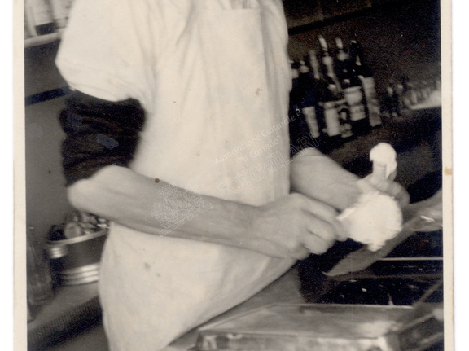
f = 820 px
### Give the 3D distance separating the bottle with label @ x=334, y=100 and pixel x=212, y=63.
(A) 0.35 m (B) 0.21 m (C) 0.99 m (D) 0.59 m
A

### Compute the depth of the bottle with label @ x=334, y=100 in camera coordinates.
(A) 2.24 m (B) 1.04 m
A

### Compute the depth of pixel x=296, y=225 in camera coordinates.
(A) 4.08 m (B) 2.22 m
B

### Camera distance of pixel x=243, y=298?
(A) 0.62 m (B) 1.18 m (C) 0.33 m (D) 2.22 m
D

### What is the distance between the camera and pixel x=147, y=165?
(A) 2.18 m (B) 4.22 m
A

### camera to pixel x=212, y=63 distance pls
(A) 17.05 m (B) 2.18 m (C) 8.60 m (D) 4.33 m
B

